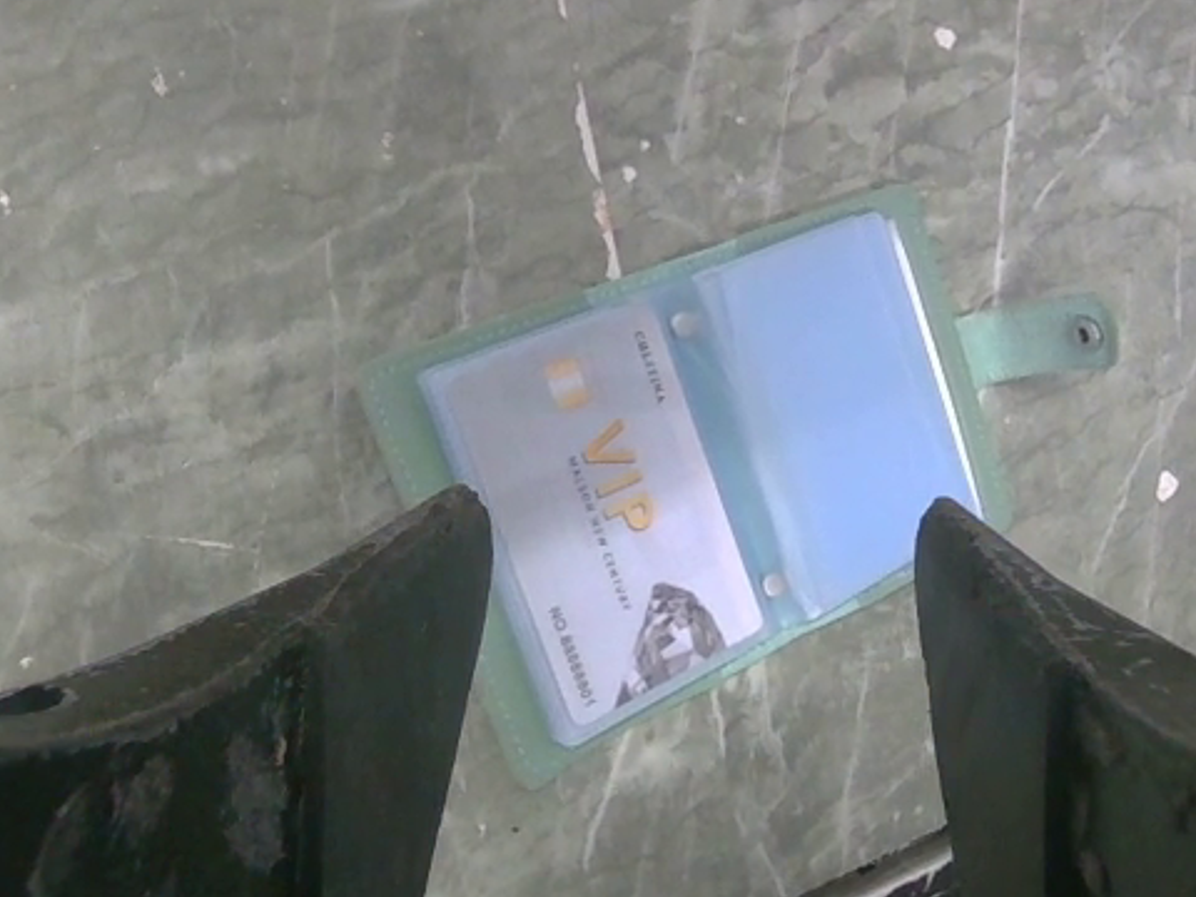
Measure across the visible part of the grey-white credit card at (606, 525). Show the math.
Actual size: about 8.8 cm
Edge pixels: (535, 335), (666, 683)
Size in the image = sqrt((666 - 535)^2 + (683 - 335)^2) = 372 px
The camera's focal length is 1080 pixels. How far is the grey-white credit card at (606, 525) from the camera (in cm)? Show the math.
Distance = focal length * actual size / size in the image = 1080 * 8.8 / 372 = 25.5 cm
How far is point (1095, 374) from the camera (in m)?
0.340
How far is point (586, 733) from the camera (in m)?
0.248
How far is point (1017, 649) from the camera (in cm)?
9.3
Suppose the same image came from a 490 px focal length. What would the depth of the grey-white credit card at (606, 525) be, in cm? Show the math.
Distance = focal length * actual size / size in the image = 490 * 8.8 / 372 = 11.6 cm
